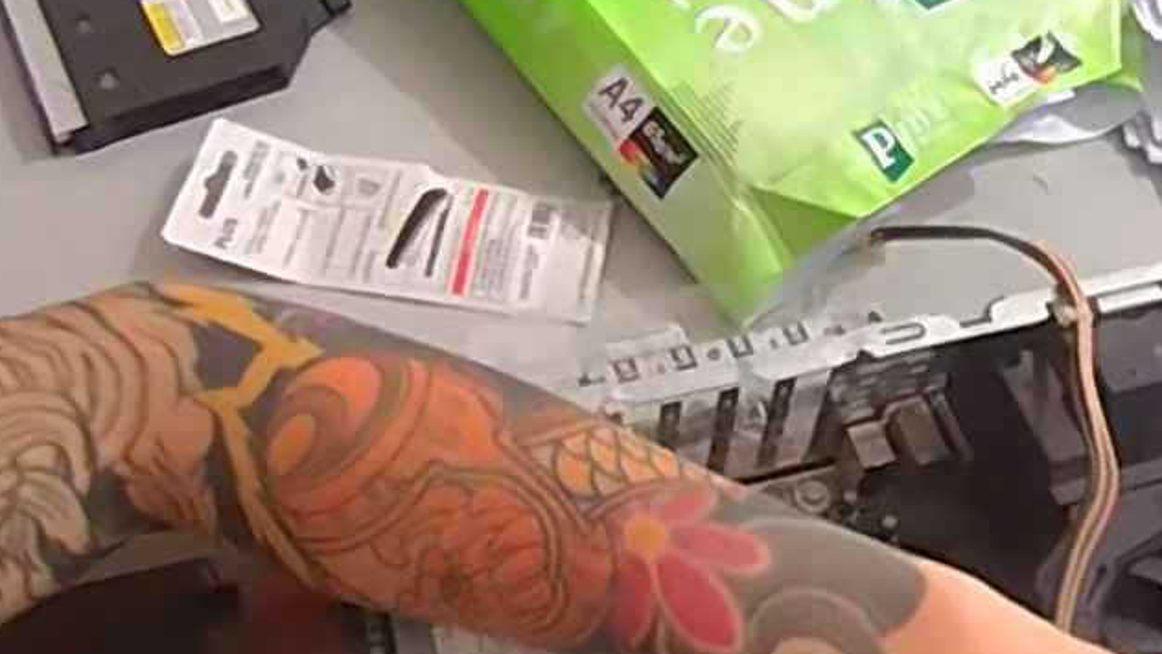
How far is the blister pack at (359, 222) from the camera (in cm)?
53.2
